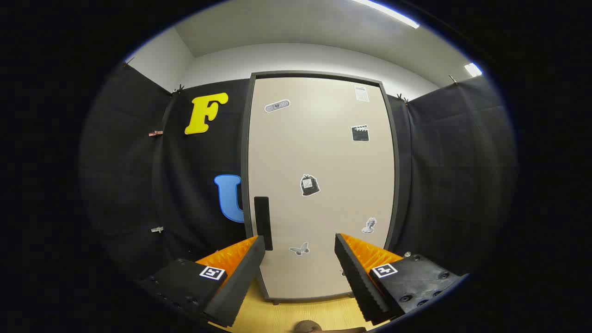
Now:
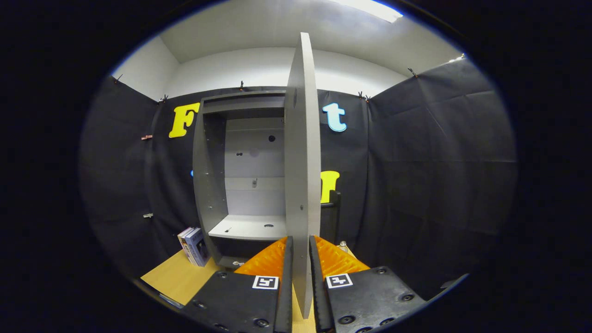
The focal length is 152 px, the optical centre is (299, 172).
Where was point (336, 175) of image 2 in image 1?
hidden
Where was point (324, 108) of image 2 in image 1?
hidden
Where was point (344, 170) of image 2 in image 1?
hidden
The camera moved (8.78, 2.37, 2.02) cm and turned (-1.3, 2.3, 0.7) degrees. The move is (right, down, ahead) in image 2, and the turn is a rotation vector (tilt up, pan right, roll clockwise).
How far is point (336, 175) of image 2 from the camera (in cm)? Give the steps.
Same point in image 1: hidden, so can't triangulate
Estimated depth ≈ 39.8 cm
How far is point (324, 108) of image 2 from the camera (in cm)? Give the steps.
Same point in image 1: hidden, so can't triangulate
Estimated depth ≈ 39.1 cm
